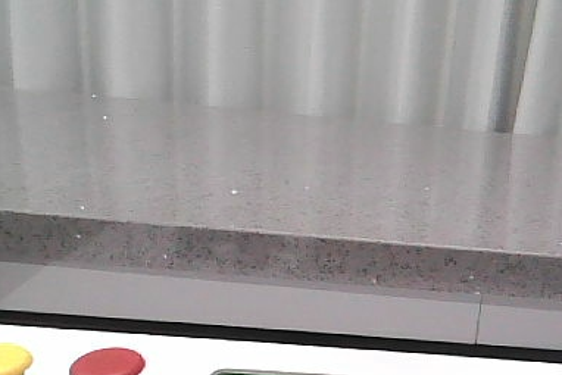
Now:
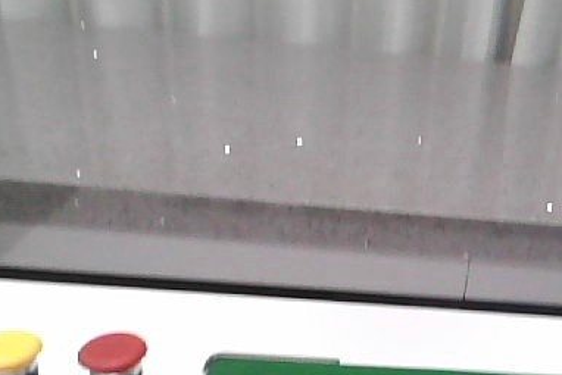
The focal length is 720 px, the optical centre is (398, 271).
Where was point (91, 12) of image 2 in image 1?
[103, 82]
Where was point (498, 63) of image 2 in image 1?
[499, 133]
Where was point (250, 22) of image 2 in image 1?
[258, 92]
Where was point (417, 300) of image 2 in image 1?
[426, 343]
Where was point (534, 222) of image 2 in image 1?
[548, 255]
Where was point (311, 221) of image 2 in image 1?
[317, 256]
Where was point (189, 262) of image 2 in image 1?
[190, 301]
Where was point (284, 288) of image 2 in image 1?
[288, 330]
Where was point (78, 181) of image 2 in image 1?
[82, 214]
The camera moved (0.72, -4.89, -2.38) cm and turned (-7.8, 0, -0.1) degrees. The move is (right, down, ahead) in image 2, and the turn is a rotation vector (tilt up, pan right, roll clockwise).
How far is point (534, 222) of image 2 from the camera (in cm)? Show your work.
Same point in image 1: (548, 255)
Lens distortion: small
Corrected for the turn = (548, 255) rotated by (7.8, 0, 0.1) degrees = (550, 156)
Shift in y = 156 - 222 = -66 px
Pixels from centre = 156 - 271 = -115 px
Depth = (focal length × move down - pixels from centre × move ahead) / shift = (720 × (-4.89) - (-115) × (-2.38)) / (-66) = (-3520.8 - 273.7) / (-66) = -3794.5 / (-66) = 57.5 cm
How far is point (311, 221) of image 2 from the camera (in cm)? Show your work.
Same point in image 1: (317, 256)
Lens distortion: small
Corrected for the turn = (317, 256) rotated by (7.8, 0, 0.1) degrees = (316, 157)
Shift in y = 157 - 221 = -64 px
Pixels from centre = 157 - 271 = -114 px
Depth = (focal length × move down - pixels from centre × move ahead) / shift = (720 × (-4.89) - (-114) × (-2.38)) / (-64) = (-3520.8 - 271.32) / (-64) = -3792.12 / (-64) = 59.3 cm
